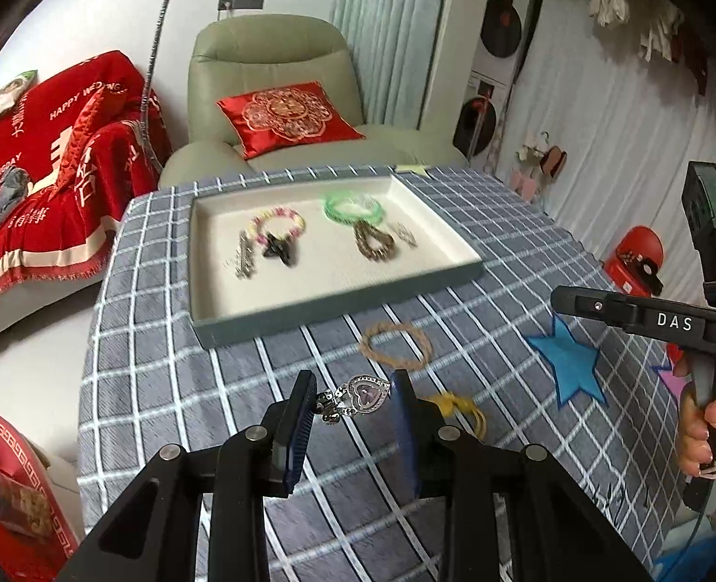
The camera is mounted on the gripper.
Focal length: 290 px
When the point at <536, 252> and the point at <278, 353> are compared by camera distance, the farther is the point at <536, 252>.
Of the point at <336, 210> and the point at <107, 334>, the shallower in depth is the point at <107, 334>.
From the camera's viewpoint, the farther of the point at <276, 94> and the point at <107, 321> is the point at <276, 94>.
